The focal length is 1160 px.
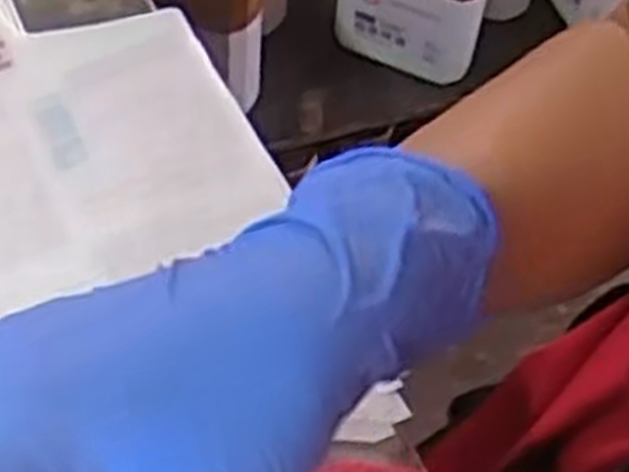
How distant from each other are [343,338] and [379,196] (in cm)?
4.5

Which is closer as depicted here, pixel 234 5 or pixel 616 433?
pixel 616 433

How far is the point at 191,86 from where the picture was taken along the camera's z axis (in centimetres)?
46.2

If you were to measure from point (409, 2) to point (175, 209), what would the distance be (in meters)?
0.50

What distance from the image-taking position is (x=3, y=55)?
0.47 meters

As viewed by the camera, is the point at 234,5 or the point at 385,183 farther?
the point at 234,5

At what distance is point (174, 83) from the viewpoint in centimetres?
46.4

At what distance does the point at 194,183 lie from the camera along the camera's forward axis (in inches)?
17.39

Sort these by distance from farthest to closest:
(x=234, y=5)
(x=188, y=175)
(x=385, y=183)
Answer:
(x=234, y=5), (x=188, y=175), (x=385, y=183)

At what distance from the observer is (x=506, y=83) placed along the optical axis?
0.36 m

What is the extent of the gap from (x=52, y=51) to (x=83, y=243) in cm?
8.8

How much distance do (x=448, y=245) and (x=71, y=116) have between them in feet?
0.73

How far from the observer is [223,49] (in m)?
0.83

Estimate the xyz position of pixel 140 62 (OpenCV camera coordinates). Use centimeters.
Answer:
(-7.0, -6.9, 46.8)

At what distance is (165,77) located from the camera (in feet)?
1.53

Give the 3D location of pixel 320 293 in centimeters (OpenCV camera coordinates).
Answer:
(0.1, 1.2, 24.7)

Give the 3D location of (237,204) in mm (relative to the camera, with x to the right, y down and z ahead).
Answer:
(-29, -12, 436)

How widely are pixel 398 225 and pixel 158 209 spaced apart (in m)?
0.18

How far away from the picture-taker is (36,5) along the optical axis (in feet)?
1.59

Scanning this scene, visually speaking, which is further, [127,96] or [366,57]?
[366,57]

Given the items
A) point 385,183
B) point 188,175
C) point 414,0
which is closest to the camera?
point 385,183

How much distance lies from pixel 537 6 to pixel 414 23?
140 mm

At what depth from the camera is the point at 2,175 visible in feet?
1.44
